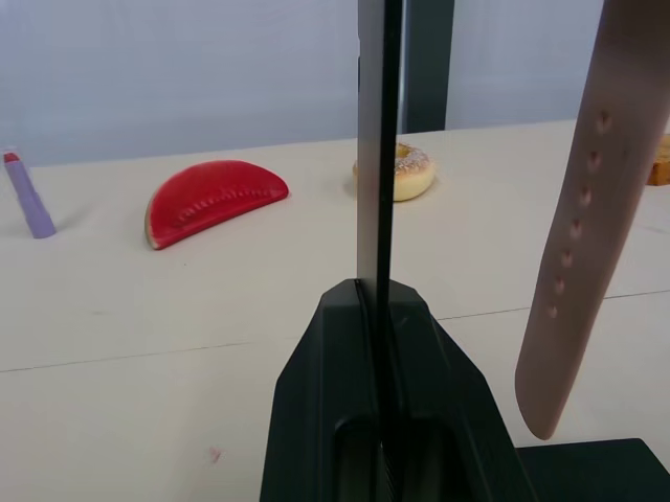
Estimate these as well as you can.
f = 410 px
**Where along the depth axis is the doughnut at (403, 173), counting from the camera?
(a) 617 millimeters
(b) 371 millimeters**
b

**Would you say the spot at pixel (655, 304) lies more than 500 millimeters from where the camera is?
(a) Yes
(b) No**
b

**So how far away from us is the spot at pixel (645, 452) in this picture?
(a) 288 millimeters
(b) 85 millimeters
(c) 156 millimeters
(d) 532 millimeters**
c

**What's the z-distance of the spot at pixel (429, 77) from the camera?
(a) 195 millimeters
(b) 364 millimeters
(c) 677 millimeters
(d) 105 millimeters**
c

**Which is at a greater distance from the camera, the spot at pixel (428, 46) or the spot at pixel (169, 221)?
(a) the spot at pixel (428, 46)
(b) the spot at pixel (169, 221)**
a

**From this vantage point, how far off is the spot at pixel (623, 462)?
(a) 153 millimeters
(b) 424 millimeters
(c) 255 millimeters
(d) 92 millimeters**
a

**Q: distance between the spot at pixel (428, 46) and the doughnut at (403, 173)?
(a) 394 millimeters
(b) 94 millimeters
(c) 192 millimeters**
a

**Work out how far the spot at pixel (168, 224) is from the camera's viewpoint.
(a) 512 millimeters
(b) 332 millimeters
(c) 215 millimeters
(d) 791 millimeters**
b

